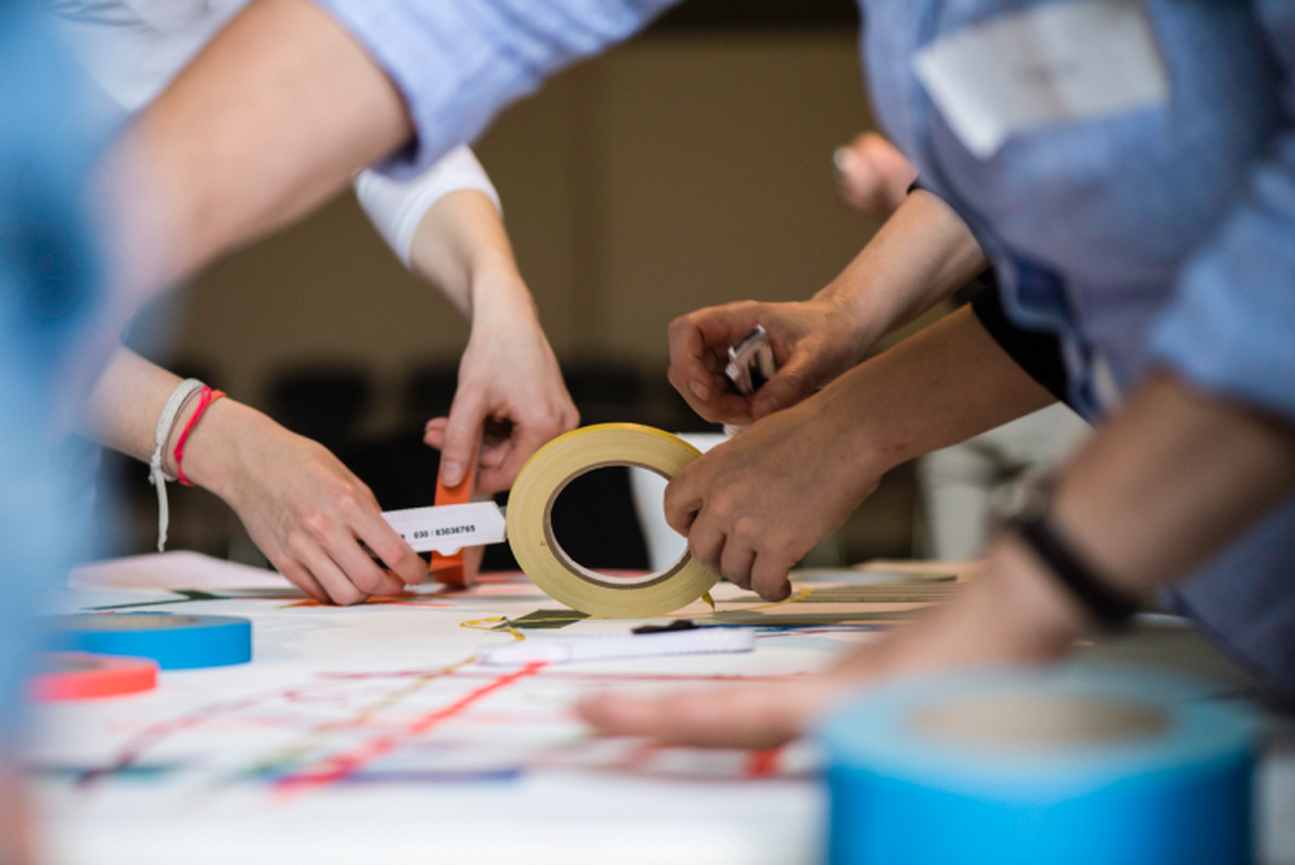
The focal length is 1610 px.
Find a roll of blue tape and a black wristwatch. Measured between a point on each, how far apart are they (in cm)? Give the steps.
Roll of blue tape: at (159, 637), depth ~ 83.3 cm
Black wristwatch: at (1064, 556), depth ~ 60.9 cm
Gap across the image ~ 41.4 cm
Depth gap = 83.3 - 60.9 = 22.4 cm
Total distance = sqrt(gap across the image**2 + depth gap**2) = sqrt(41.4**2 + 22.4**2) = 47.1 cm
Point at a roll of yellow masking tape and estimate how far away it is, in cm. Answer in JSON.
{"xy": [556, 558], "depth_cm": 103.6}
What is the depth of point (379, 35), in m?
0.728
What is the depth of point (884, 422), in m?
0.984
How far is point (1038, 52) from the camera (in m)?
0.683
